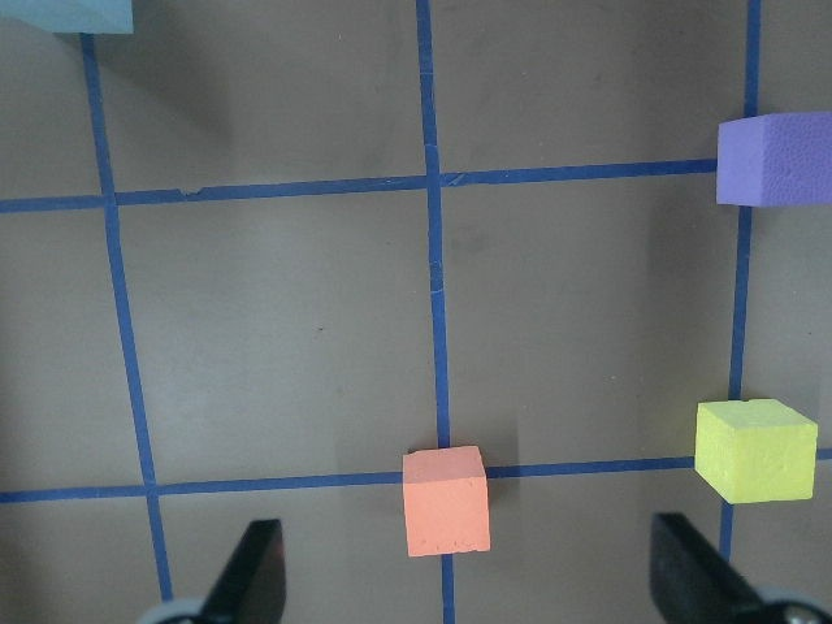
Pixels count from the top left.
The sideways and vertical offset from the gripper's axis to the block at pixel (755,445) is 8.9 inches to the right and 2.6 inches down.
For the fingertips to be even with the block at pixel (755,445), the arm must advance 10.3 inches.
